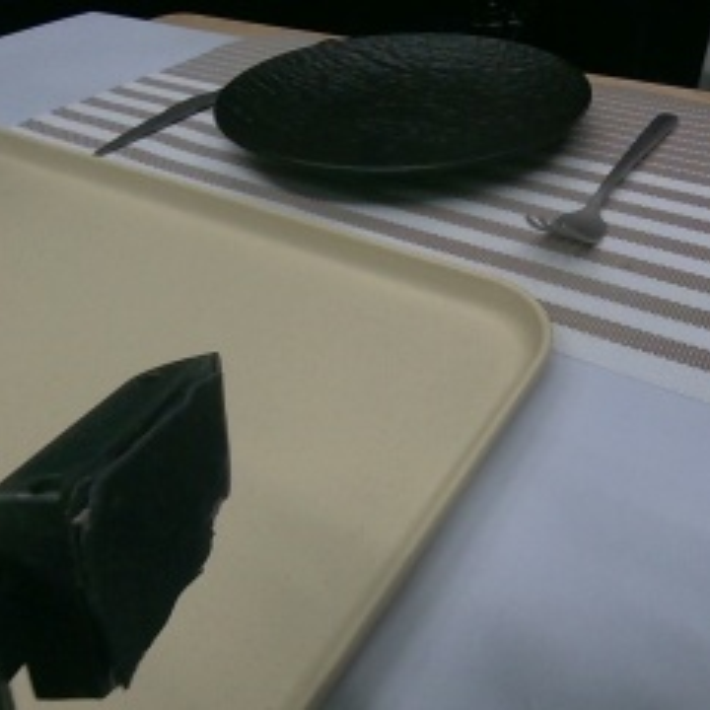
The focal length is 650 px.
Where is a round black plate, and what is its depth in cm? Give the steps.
Pixel: (386, 102)
Opposite edges: (217, 102), (587, 102)
Size in pixels = 587 - 217 = 370 px
True size ≈ 20.3 cm
Depth = focal length · true size / size in pixels = 650 · 20.3 / 370 = 35.7 cm
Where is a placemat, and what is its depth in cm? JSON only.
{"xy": [675, 303], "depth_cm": 24.4}
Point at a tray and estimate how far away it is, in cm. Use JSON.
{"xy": [28, 270], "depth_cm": 27.0}
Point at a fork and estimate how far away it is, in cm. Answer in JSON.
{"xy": [581, 226], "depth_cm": 28.3}
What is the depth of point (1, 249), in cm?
28.3
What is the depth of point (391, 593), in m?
0.150
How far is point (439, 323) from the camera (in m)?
0.235
